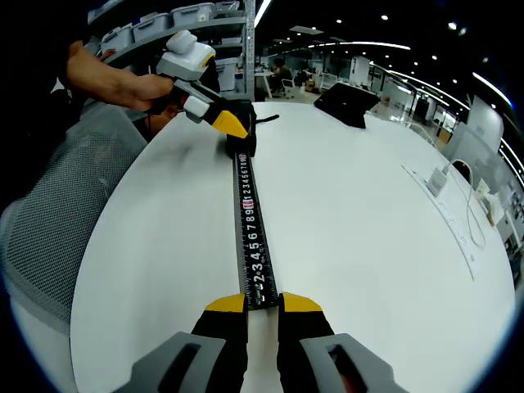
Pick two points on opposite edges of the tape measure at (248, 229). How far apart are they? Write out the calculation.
Actual span ≈ 2.5 cm
Endpoints: (237, 232), (263, 226)
Span in pixels = √((263 - 237)² + (232 - 226)²) = 27 px
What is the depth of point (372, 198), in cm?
21.2
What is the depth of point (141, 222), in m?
0.17
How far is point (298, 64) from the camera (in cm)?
391.8
